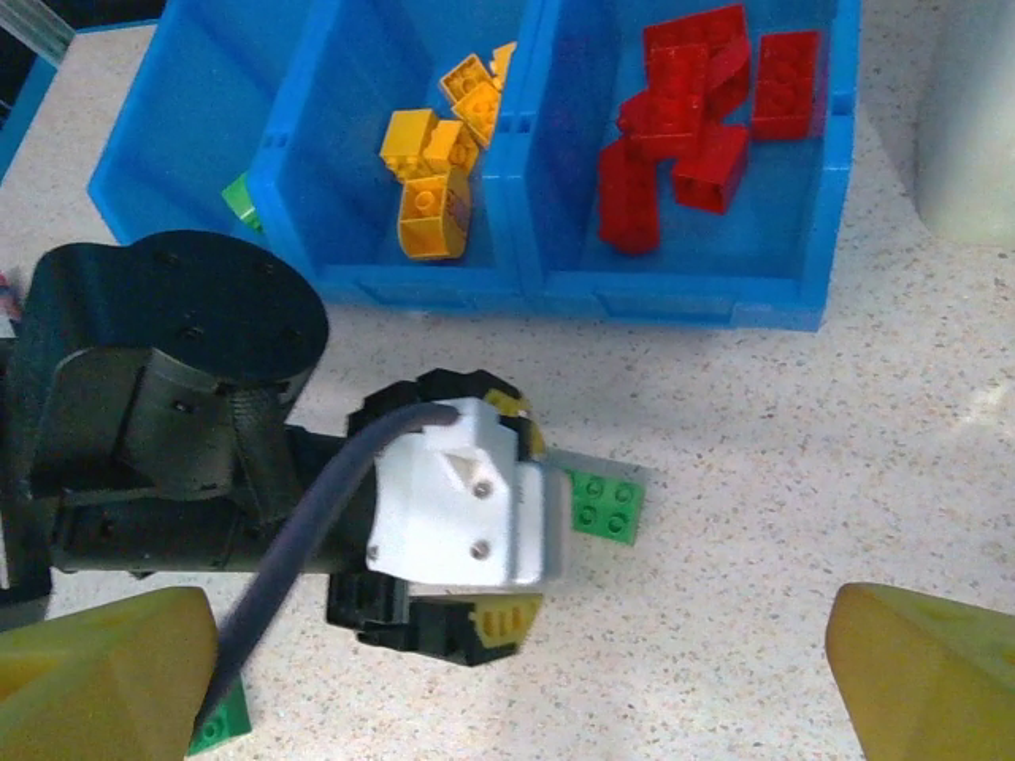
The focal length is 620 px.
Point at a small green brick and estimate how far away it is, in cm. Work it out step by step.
Position in the image: (605, 503)
Endpoints: (595, 535), (607, 480)
Span in the image = sqrt((607 - 595)^2 + (535 - 480)^2) = 56 px
Physical span ≈ 3.0 cm
Distance = focal length * physical span / span in the image = 620 * 3.0 / 56 = 33.2 cm
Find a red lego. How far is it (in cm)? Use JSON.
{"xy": [787, 62], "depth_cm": 36.9}
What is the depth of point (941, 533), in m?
0.292
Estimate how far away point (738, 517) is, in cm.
32.3
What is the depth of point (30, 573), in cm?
17.1
